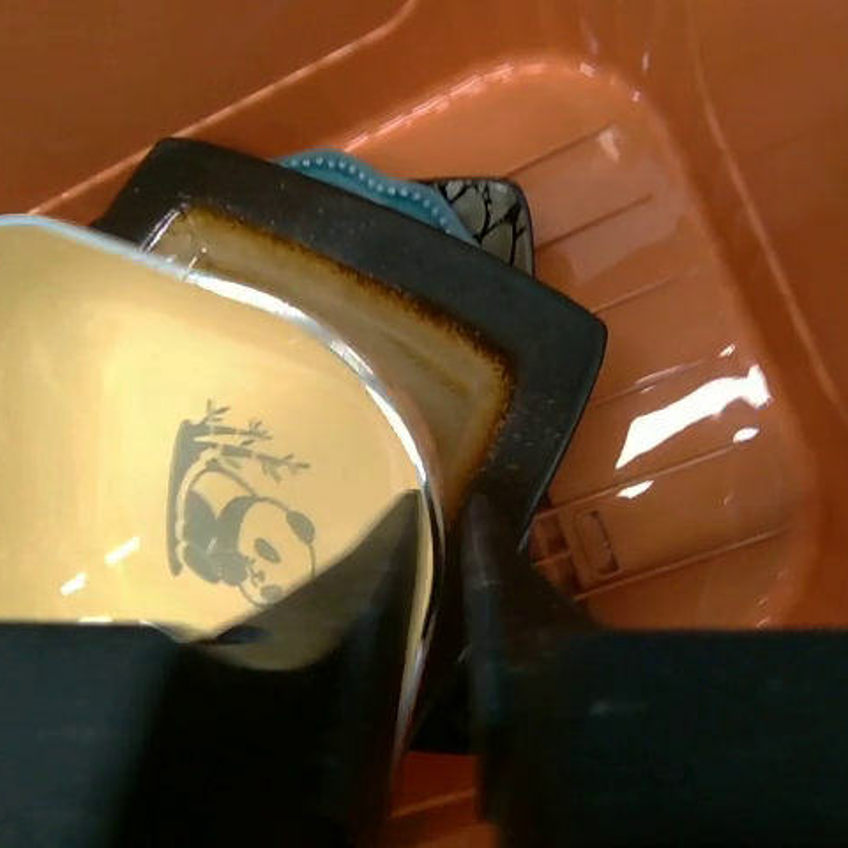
the small yellow panda plate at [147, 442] left or right of hand: left
the bin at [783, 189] horizontal side vs hand: right
the bin ahead of fingertips along the tool axis: 3.3 inches
camera depth of the small yellow panda plate: 7.2 inches
